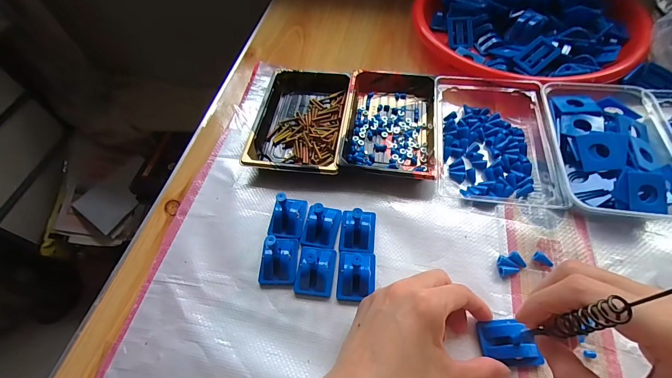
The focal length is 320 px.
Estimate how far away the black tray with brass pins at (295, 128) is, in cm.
39.8
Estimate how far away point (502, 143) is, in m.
0.34
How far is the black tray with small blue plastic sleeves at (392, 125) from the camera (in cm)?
38.5
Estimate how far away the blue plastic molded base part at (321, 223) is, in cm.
31.1
